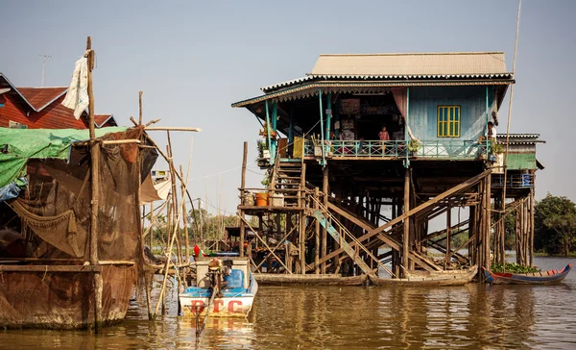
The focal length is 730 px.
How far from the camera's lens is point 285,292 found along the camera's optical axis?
22.7 metres

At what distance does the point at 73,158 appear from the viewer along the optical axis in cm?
1391

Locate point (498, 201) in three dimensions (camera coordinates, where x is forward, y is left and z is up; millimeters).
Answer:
(36812, -10590, -1327)

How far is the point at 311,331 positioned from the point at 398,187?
16346 mm

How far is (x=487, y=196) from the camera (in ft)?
85.6

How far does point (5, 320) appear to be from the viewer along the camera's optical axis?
13.7 meters

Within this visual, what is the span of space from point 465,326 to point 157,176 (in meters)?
9.48

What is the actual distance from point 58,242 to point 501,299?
1334 centimetres

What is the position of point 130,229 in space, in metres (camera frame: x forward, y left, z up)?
(14.99, 3.23, -1.11)

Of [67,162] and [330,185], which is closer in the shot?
[67,162]

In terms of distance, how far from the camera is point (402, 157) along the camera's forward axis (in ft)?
83.7

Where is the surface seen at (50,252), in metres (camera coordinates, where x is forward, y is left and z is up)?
(14.86, 4.82, -1.57)

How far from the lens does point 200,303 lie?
50.3 feet

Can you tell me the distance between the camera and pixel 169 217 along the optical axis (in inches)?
714

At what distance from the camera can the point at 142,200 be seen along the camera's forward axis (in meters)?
19.0

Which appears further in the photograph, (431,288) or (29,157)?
(431,288)

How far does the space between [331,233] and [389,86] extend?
18.0 feet

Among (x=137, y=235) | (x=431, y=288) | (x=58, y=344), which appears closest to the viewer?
(x=58, y=344)

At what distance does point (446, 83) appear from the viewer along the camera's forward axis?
82.2 feet

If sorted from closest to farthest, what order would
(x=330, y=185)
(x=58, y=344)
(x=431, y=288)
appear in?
(x=58, y=344)
(x=431, y=288)
(x=330, y=185)

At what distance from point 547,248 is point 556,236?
2.00m

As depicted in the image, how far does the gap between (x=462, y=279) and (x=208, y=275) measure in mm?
12174

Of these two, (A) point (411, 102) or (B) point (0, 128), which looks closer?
(B) point (0, 128)
